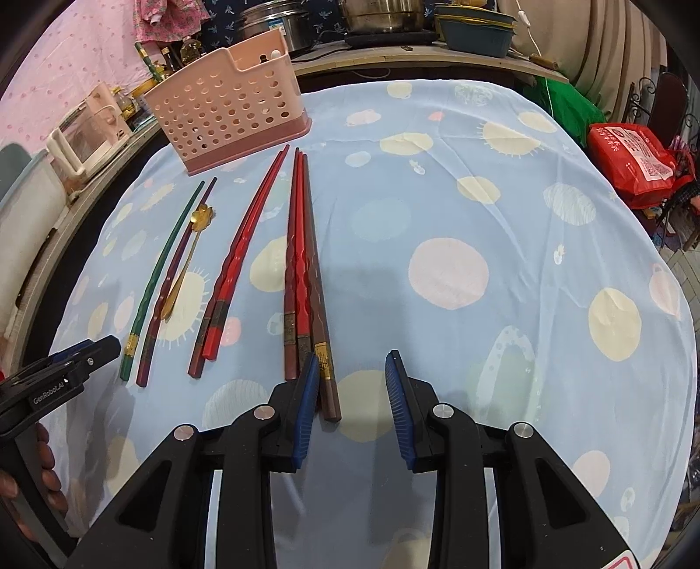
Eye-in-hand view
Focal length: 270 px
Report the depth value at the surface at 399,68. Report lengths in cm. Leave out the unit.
51.7
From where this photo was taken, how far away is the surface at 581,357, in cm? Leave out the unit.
10.1
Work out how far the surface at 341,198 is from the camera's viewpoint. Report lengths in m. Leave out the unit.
0.197
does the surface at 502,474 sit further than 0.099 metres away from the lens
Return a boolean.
false
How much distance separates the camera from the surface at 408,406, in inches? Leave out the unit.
3.2
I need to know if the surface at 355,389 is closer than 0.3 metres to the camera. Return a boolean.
true
